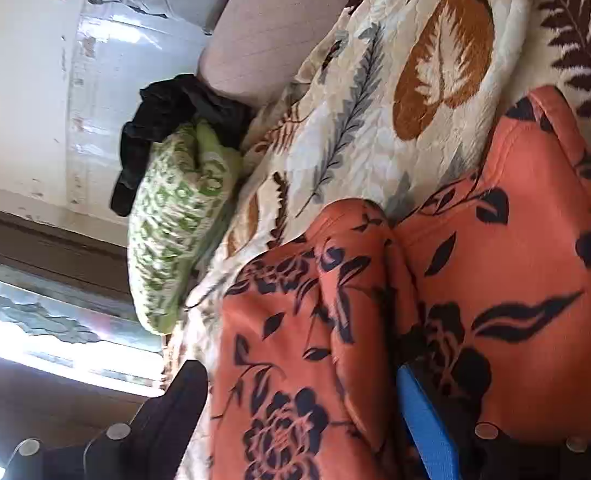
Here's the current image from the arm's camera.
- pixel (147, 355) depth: 115 cm
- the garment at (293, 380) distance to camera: 15 cm
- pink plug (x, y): Not in the image
